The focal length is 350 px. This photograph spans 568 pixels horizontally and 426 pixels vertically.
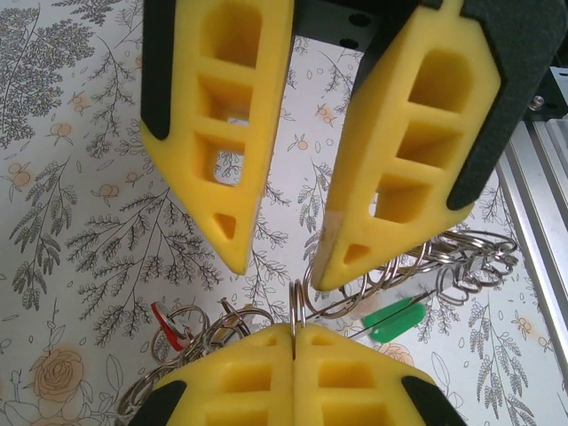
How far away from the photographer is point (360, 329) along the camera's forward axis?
21.7 centimetres

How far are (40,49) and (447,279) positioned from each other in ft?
1.247

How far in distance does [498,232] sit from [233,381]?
0.850 feet

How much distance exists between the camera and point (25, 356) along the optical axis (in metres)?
0.200

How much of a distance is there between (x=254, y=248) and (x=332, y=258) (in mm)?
168

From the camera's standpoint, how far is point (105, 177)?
25.3cm

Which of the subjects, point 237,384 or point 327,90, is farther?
point 327,90

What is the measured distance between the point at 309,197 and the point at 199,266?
0.309ft

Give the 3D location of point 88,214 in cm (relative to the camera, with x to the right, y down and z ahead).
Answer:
(-13.9, 0.1, 24.0)

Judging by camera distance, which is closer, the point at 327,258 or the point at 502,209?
the point at 327,258

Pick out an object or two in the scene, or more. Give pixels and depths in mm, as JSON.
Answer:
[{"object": "red-headed key", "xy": [167, 322], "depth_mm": 215}, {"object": "green-headed key", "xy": [395, 318], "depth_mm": 219}]

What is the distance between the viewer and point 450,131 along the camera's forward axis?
0.217 ft

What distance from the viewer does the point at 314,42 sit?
0.333 meters

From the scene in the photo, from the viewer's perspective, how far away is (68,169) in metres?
0.253

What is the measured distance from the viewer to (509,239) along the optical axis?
25.8 centimetres

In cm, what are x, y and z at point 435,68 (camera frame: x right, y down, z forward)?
(2.9, -2.8, 6.6)

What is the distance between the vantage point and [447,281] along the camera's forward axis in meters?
0.232

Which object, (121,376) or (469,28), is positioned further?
(121,376)
